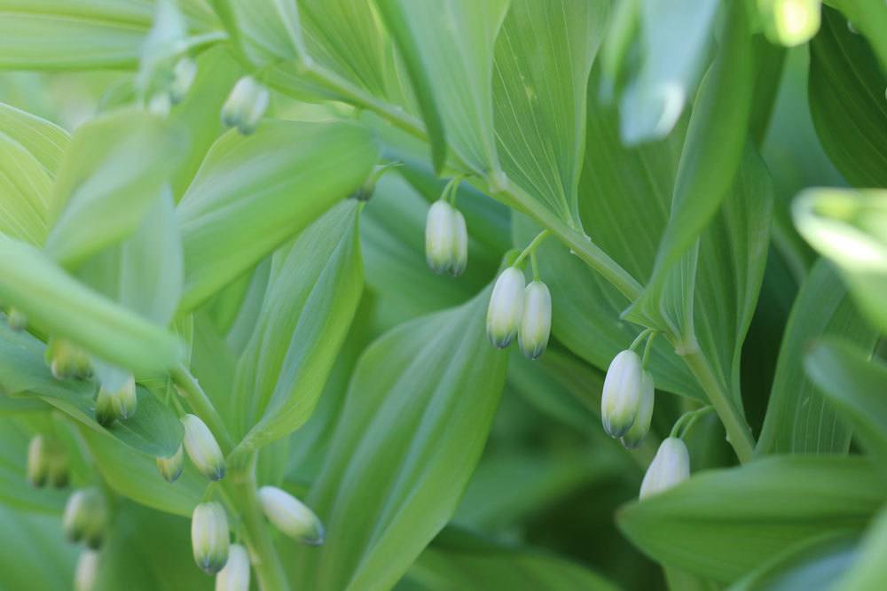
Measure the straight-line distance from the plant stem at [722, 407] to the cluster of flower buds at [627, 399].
About 0.9 in.
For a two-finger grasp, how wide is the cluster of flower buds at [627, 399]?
About 0.4 in.
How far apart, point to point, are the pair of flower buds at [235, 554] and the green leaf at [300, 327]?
About 2.0 in.
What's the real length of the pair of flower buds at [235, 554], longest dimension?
About 1.0 in.
